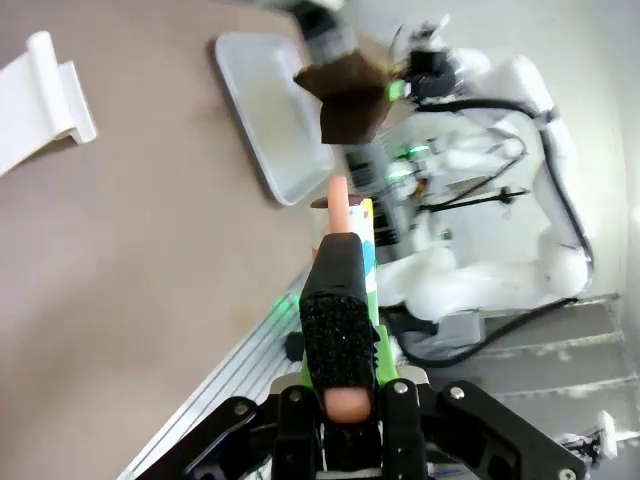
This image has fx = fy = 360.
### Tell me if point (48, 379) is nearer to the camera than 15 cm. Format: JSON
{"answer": false}

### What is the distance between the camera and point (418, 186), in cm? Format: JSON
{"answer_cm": 218.2}

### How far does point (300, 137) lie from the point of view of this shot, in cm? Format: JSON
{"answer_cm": 82.4}

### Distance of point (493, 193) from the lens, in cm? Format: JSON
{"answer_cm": 238.1}

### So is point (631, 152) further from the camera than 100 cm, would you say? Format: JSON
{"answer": true}

